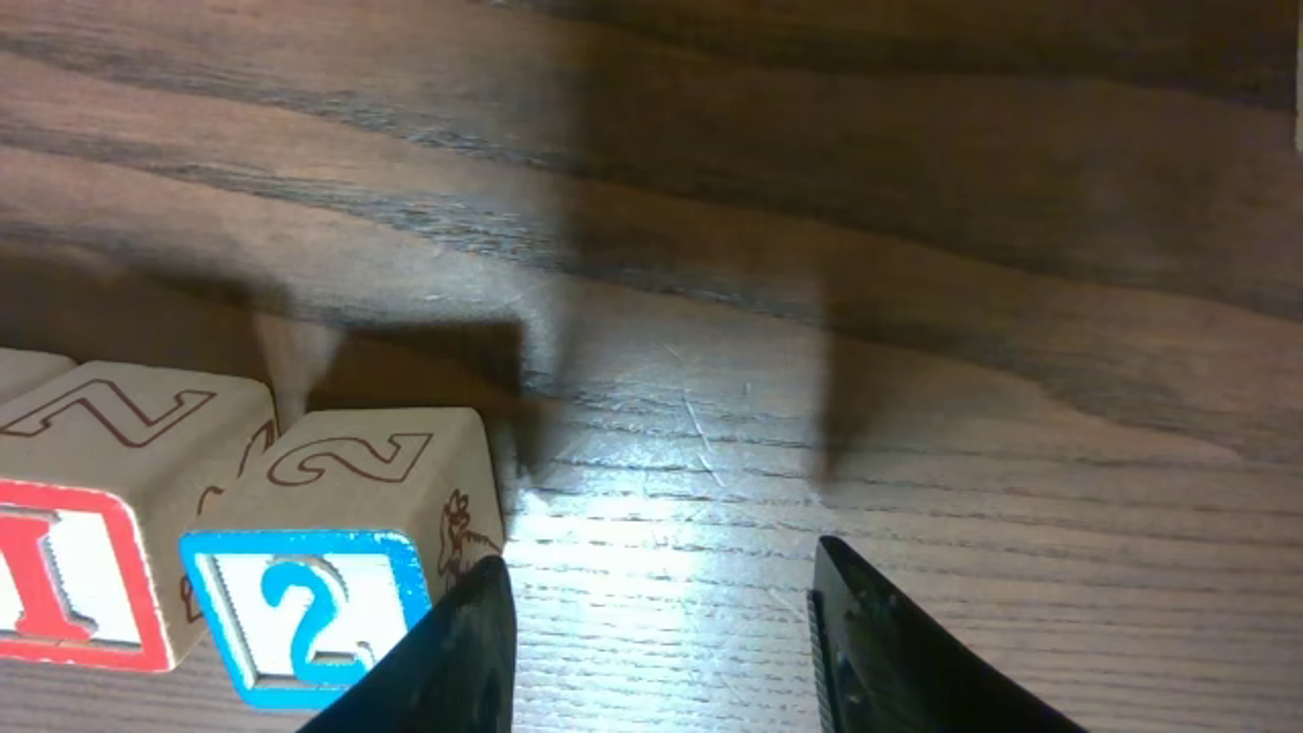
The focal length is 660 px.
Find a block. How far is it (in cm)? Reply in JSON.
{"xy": [129, 438], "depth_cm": 8.4}
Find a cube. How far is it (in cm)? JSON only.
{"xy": [29, 367], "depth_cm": 9.8}
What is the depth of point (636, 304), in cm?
9.5
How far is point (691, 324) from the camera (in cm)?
9.6
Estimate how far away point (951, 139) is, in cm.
8.4
